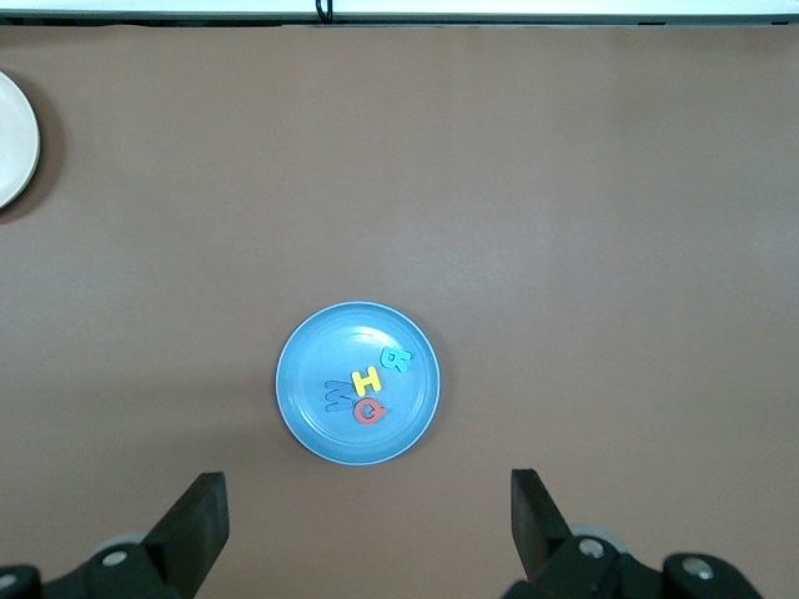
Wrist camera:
Query: remaining gripper advance to the blue plate @ [358, 379]? Give it in centimeters. Number only.
Result: 42.6
Query: Which way must you shift to be aligned with the blue plate @ [358, 379]: left or right?
Result: left
